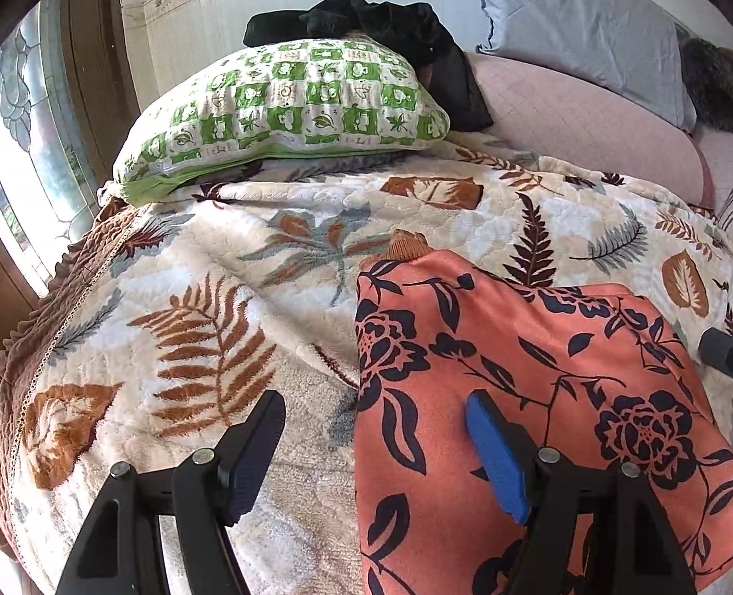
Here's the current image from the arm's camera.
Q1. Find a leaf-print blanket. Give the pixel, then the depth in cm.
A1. (198, 331), 22.3cm

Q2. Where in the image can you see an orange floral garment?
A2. (525, 400)

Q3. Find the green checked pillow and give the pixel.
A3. (284, 110)

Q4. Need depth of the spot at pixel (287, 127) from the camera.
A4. 34.2cm

